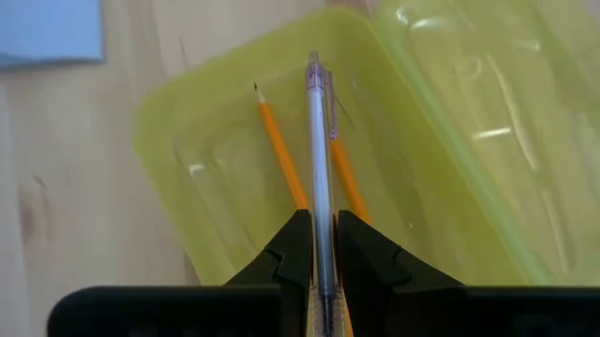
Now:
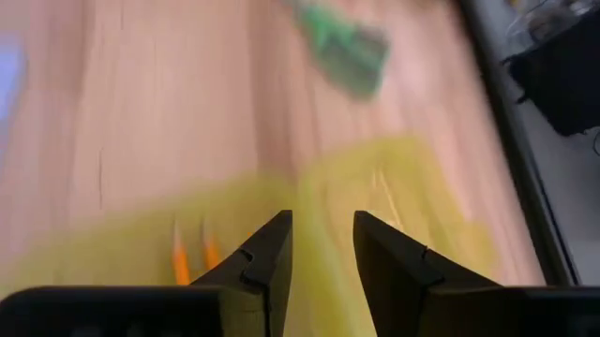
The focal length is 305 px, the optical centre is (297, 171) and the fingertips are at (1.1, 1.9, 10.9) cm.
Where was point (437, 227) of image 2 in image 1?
[564, 59]
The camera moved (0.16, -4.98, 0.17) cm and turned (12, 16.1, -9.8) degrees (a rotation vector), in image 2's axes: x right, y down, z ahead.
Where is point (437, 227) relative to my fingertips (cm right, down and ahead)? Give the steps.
Same point in image 1: (564, 59)
Lens distortion: small
With the camera's turn undone = (564, 59) rotated by (-12, -16.1, 9.8) degrees = (441, 170)
Disparity in y = 170 − 227 = -57 px
Pixels from centre = 170 − 171 = -1 px
Depth = (focal length × move down − pixels from centre × move ahead) ÷ disparity = (305 × (-4.98) − (-1) × 0.17) ÷ (-57) = (-1518.9 − (-0.17)) ÷ (-57) = -1518.73 ÷ (-57) = 26.6 cm
Right of the camera = (x − centre x) × depth ÷ focal length = (437 − 297) × 26.6 ÷ 305 = 12.2 cm
Down from the camera = (y − centre y) × depth ÷ focal length = (227 − 171) × 26.6 ÷ 305 = 4.9 cm
Offset = (right, down, depth) − fingertips = (12.2, 4.9, 26.6) − (1.1, 1.9, 10.9) = (11.1, 3.0, 15.7) cm
Between the fingers? no
